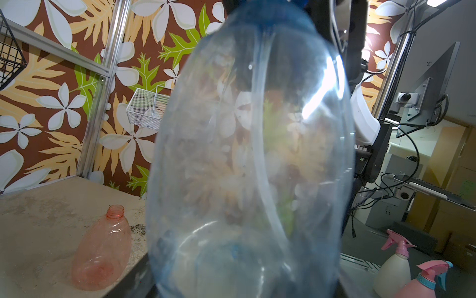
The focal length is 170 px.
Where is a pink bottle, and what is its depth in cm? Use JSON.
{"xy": [103, 252], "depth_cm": 31.3}
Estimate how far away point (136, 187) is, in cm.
70.2
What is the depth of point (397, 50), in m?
0.59
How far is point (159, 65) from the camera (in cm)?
65.0
